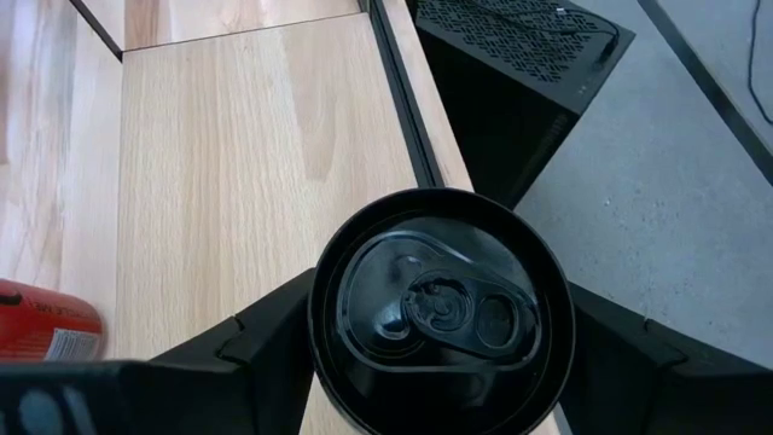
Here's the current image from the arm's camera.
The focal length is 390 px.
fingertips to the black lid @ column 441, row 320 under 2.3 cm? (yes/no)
No.

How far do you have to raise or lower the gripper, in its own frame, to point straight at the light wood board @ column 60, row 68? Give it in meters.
Up by 0.060 m.

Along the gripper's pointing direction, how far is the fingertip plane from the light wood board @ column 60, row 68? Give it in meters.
Approx. 0.283 m.

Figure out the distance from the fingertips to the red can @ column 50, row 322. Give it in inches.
Approx. 9.1 in.

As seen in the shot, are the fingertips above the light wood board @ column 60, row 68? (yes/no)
No.

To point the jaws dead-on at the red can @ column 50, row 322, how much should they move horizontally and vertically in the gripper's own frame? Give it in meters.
Left by 0.202 m, down by 0.074 m.

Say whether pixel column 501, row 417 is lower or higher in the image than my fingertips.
Lower.

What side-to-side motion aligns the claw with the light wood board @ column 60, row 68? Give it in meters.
Left by 0.313 m.

